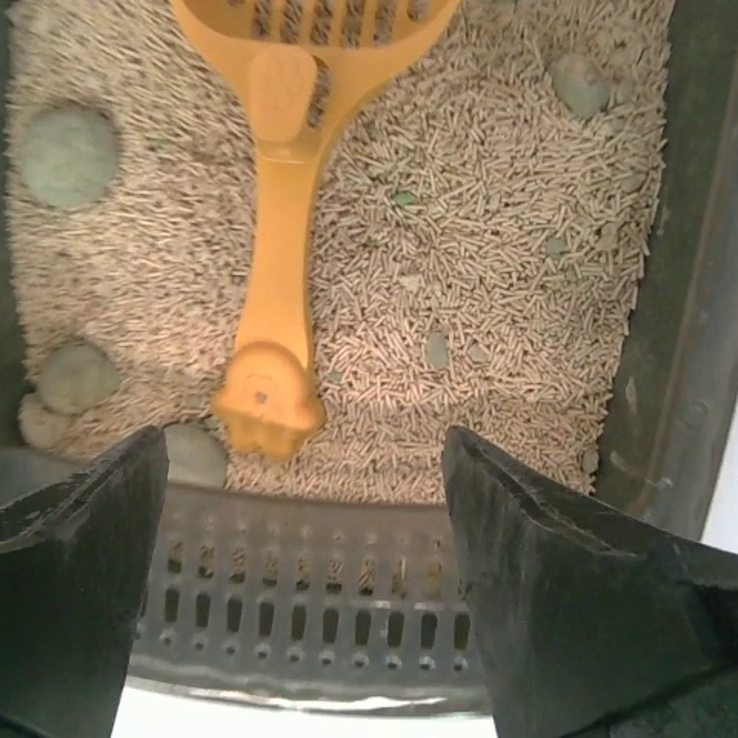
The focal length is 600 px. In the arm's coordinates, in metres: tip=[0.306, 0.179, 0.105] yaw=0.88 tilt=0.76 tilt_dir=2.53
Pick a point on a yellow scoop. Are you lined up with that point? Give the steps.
Yellow scoop: at (272, 46)
Going straight down, the gripper lands at: (318, 391)
Offset right in the picture ~ -0.012 m
Offset up in the picture ~ 0.107 m
Picture right, in the arm's axes = (cos(yaw), sin(yaw)) = (cos(0.88), sin(0.88)) = (0.637, 0.771)
Picture up, in the arm's axes = (-sin(yaw), cos(yaw)) = (-0.771, 0.637)
Move = offset right * picture right + offset up * picture up = -0.012 * (0.637, 0.771) + 0.107 * (-0.771, 0.637) = (-0.090, 0.059) m
Target = tip + move = (0.306, 0.179) + (-0.090, 0.059) = (0.216, 0.238) m
Distance to move = sqrt((-0.090)**2 + 0.059**2) = 0.108 m
Lined up (within 0.02 m)? 0.108 >= 0.02, so no
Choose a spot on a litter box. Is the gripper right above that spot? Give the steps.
Litter box: at (263, 629)
Going straight down, the gripper lands at: (318, 391)
Offset right in the picture ~ -0.014 m
Offset up in the picture ~ -0.069 m
Picture right, in the arm's axes = (cos(yaw), sin(yaw)) = (cos(0.88), sin(0.88)) = (0.637, 0.771)
Picture up, in the arm's axes = (-sin(yaw), cos(yaw)) = (-0.771, 0.637)
Move = offset right * picture right + offset up * picture up = -0.014 * (0.637, 0.771) + (-0.069) * (-0.771, 0.637) = (0.044, -0.055) m
Target = tip + move = (0.306, 0.179) + (0.044, -0.055) = (0.350, 0.124) m
Distance to move = sqrt(0.044**2 + (-0.055)**2) = 0.070 m
Lined up (within 0.02 m)? 0.070 >= 0.02, so no
